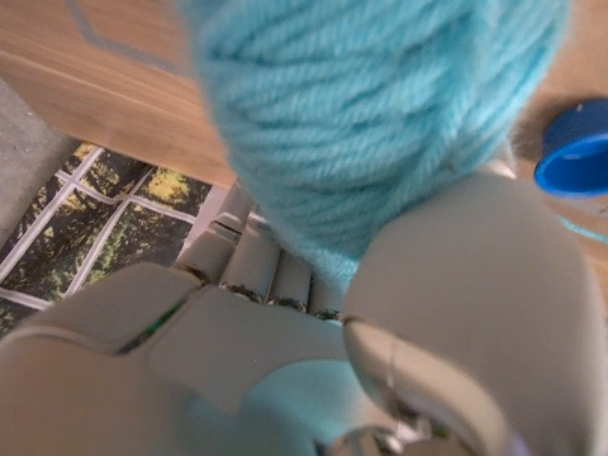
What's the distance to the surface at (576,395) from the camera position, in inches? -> About 1.5 inches.
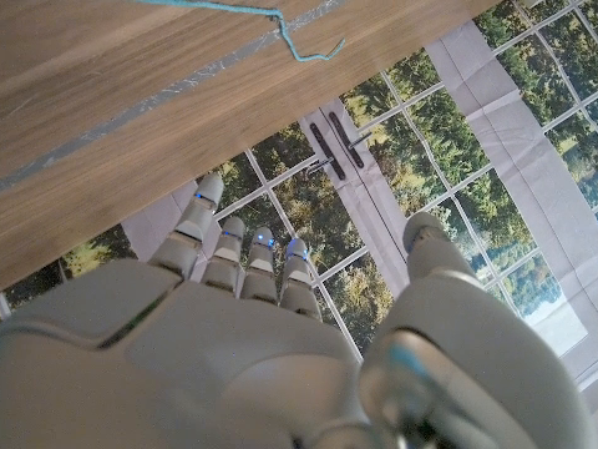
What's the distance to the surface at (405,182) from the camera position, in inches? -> About 22.9 inches.
